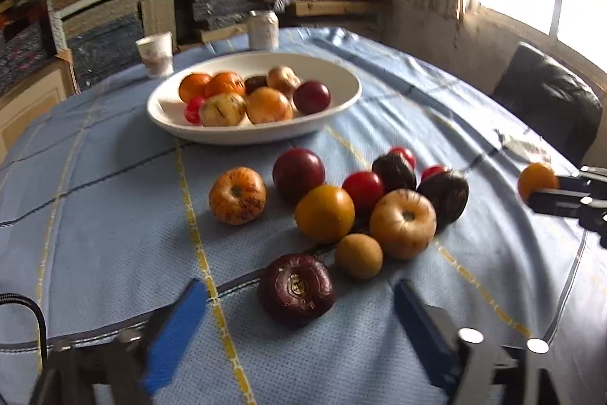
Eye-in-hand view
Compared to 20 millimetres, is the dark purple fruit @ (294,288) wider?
Yes

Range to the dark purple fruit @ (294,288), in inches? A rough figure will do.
5 inches

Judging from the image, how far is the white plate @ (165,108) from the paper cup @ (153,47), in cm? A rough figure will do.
22 centimetres

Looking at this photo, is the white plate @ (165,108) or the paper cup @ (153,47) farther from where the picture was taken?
The paper cup

